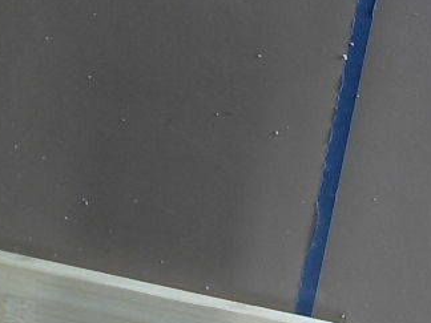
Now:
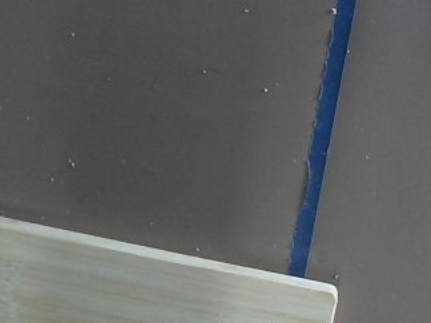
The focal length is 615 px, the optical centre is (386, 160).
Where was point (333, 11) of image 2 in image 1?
[343, 57]
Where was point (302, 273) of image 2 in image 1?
[309, 312]
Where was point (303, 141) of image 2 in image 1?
[313, 183]
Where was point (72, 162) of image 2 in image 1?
[86, 201]
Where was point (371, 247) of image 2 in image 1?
[378, 288]
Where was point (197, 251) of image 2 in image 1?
[207, 290]
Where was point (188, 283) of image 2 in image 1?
[197, 322]
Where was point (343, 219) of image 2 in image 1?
[351, 260]
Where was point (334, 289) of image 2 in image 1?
out of view
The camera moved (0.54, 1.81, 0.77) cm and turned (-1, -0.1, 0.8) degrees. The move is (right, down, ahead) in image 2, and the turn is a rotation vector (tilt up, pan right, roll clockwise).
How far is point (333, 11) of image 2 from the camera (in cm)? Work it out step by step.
In image 1: (343, 57)
Lens distortion: small
Corrected for the turn = (343, 57) rotated by (1, 0.1, -0.8) degrees = (342, 47)
Disparity in y = 47 − 11 = 36 px
Pixels from centre = 47 − 160 = -113 px
Depth = (focal length × move down − pixels from centre × move ahead) / disparity = (615 × 1.81 − (-113) × 0.77) / 36 = (1113.15 − (-87.01)) / 36 = 1200.16 / 36 = 33.3 cm
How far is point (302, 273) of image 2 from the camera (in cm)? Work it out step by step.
In image 1: (309, 312)
Lens distortion: small
Corrected for the turn = (309, 312) rotated by (1, 0.1, -0.8) degrees = (312, 302)
Disparity in y = 302 − 273 = 29 px
Pixels from centre = 302 − 160 = 142 px
Depth = (focal length × move down − pixels from centre × move ahead) / disparity = (615 × 1.81 − 142 × 0.77) / 29 = (1113.15 − 109.34) / 29 = 1003.81 / 29 = 34.6 cm
